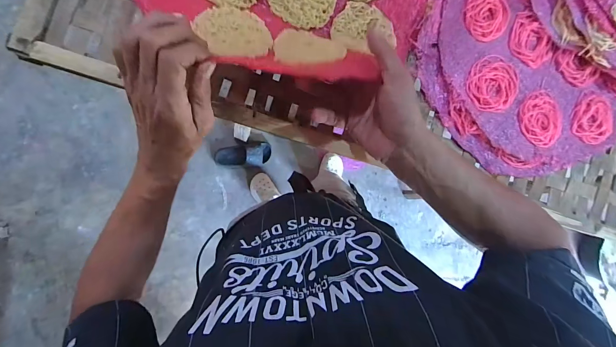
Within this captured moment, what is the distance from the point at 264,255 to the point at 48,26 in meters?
0.342

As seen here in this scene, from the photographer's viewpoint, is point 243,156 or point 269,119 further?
point 243,156

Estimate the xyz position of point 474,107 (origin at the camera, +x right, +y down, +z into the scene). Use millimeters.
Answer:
(220, -88, 407)

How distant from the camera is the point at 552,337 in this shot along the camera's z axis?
0.718ft

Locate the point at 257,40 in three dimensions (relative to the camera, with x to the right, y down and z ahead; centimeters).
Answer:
(-5.4, -14.0, 32.3)

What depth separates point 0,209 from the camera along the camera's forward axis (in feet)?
3.949

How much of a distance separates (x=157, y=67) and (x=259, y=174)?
1084 mm

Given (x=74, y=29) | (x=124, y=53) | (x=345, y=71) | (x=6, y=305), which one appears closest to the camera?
(x=124, y=53)

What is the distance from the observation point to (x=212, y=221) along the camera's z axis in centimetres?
135.7

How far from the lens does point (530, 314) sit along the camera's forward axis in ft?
0.798

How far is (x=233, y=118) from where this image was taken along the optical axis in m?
0.363

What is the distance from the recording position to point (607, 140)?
437mm

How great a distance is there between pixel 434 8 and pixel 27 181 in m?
1.552

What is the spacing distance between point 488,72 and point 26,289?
171.4cm

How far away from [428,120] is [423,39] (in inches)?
4.08

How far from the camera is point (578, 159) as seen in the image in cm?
43.8

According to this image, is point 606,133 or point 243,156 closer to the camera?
point 606,133

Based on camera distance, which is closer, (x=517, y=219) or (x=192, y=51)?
(x=192, y=51)

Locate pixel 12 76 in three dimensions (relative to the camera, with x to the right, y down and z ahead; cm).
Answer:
(-116.1, -38.2, 120.6)

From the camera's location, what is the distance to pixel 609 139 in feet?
1.431

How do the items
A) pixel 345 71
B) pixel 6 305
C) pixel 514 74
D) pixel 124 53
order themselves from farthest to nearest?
pixel 6 305 > pixel 514 74 > pixel 345 71 > pixel 124 53

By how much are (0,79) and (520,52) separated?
5.551 ft

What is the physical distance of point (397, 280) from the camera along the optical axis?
0.284 m
